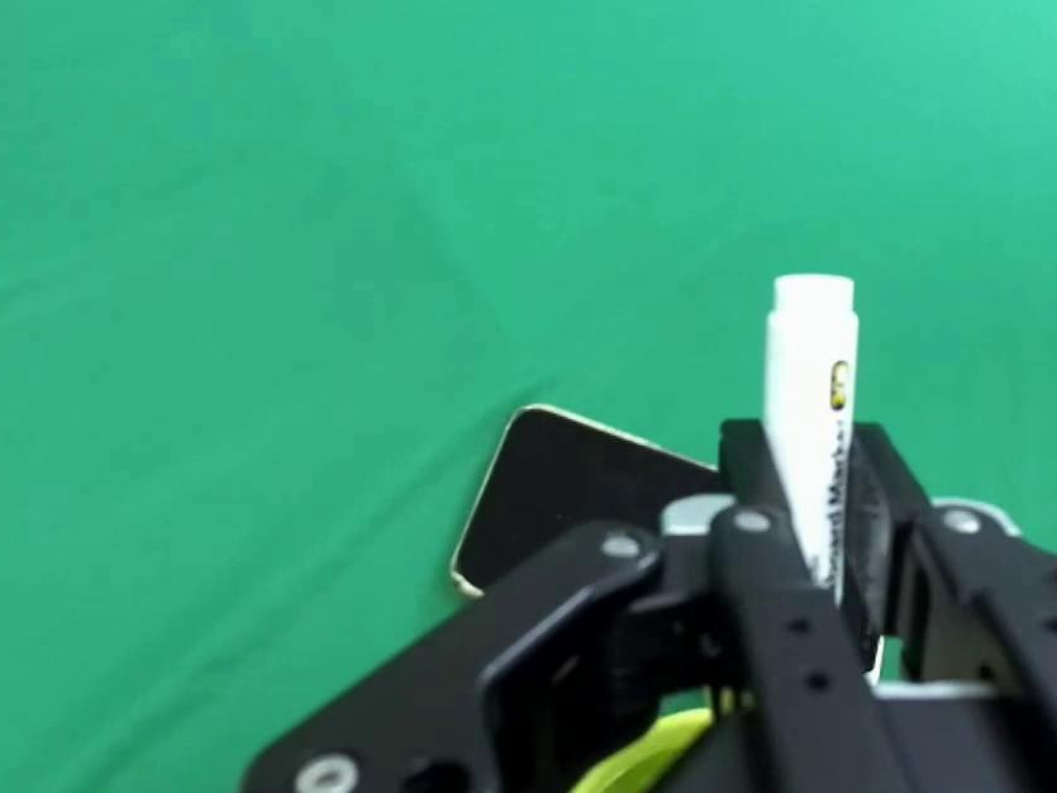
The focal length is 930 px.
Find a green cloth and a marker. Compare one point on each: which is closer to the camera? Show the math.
Green cloth: pixel (301, 186), depth ~ 37.2 cm
Marker: pixel (808, 408), depth ~ 15.7 cm
Depths: 15.7 < 37.2
Closer: marker
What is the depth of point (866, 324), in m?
0.392
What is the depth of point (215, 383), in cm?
32.7
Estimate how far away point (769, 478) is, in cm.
14.5
